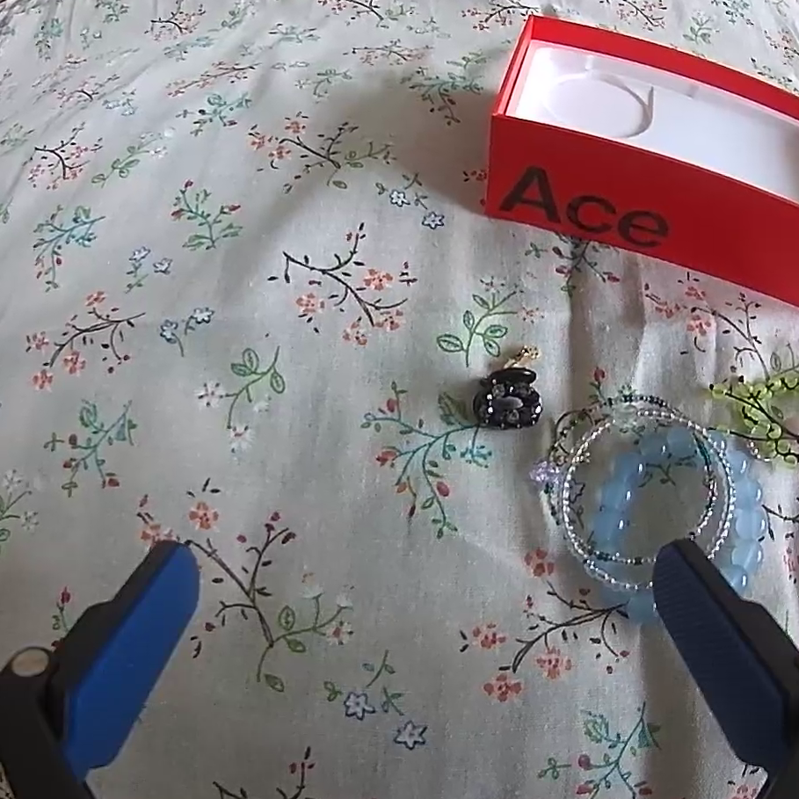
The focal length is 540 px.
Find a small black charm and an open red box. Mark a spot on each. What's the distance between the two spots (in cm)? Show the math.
Small black charm: at (509, 403), depth ≈ 18.3 cm
Open red box: at (687, 221), depth ≈ 19.1 cm
Difference across the image ≈ 10.5 cm
Depth difference = 19.1 − 18.3 = 0.8 cm
Distance = √(difference across the image² + depth difference²) = √(10.5² + 0.8²) = 10.5 cm
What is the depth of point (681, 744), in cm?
13.6
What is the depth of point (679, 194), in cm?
18.0
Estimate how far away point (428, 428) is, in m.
0.189
